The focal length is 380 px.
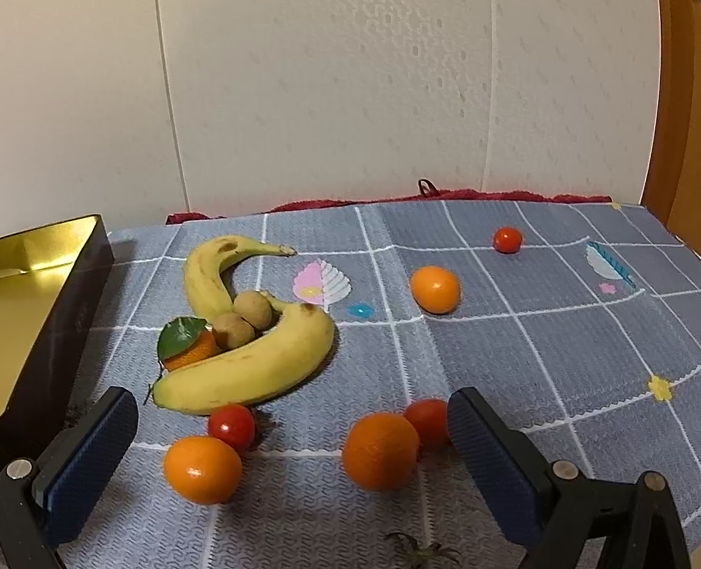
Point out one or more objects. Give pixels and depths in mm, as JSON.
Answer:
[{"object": "dry green stem", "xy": [419, 554], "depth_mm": 141}, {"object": "empty gold-lined tin tray", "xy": [79, 303], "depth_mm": 242}, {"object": "red fabric strip", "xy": [311, 205], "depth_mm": 454}]

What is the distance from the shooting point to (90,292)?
0.267 m

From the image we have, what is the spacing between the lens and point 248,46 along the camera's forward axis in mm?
345

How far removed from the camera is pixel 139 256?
1.143 feet

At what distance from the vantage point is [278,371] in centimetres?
20.7

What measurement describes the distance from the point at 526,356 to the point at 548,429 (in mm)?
64

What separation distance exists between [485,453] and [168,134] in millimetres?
450

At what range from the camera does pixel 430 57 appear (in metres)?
0.379

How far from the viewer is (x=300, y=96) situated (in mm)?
389

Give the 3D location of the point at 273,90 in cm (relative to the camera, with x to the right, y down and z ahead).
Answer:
(-8.1, -22.1, 38.0)

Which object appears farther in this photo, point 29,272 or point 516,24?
point 516,24

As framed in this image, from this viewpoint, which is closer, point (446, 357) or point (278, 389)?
point (278, 389)

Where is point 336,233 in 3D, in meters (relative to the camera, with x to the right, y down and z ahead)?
(-0.014, -0.054, 0.392)

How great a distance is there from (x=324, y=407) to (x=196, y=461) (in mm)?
87

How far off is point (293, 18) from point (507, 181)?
1.144ft

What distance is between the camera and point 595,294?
1.011 ft

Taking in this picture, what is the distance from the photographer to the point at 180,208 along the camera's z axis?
443mm

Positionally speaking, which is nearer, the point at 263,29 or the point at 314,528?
the point at 314,528
